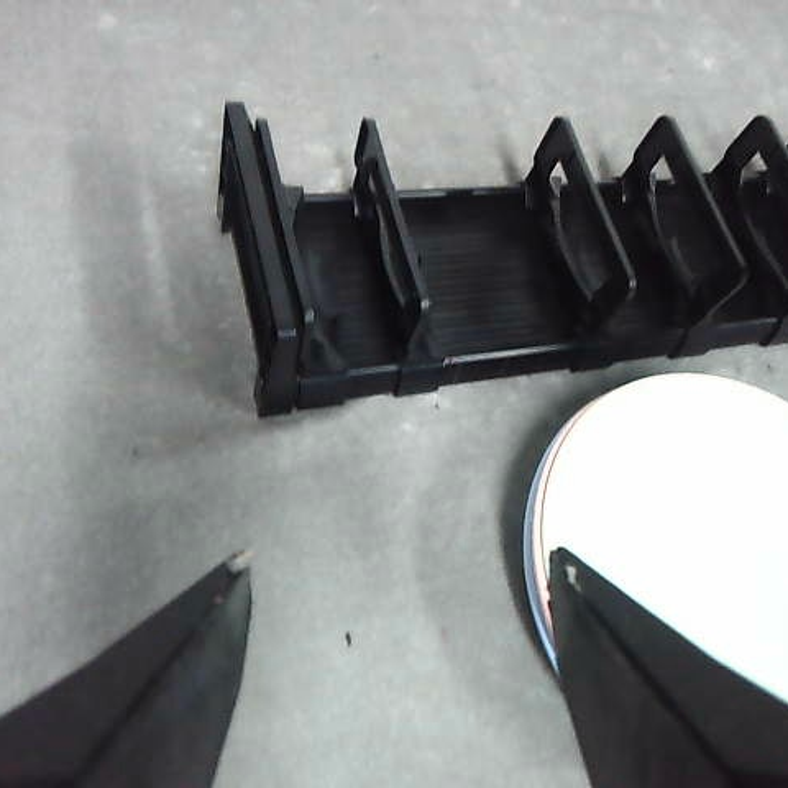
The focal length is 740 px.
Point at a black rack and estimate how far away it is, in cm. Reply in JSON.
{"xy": [383, 291], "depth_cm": 39.3}
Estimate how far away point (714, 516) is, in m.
0.40
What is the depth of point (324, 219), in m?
0.41
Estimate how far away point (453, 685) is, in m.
0.33
